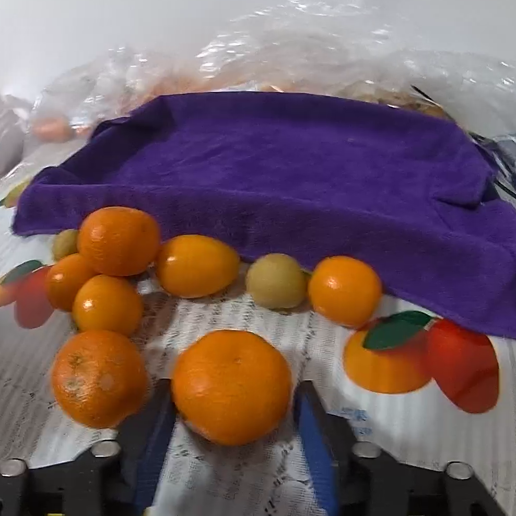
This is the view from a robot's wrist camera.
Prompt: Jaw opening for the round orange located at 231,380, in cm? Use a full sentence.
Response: To grasp the round orange located at 231,380, the gripper must open about 4.0 centimeters.

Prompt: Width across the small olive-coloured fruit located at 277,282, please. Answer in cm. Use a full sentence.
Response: A gripper closing on the small olive-coloured fruit located at 277,282 needs an opening of about 2.7 centimeters.

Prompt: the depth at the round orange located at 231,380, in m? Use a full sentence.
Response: The round orange located at 231,380 lies at roughly 0.101 meters from the camera.

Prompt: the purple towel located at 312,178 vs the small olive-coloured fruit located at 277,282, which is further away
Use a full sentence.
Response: For the purple towel located at 312,178 versus the small olive-coloured fruit located at 277,282, the deeper object is the purple towel.

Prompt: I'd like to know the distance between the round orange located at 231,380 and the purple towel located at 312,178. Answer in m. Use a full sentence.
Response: The real-world distance between the round orange located at 231,380 and the purple towel located at 312,178 is approximately 0.177 meters.

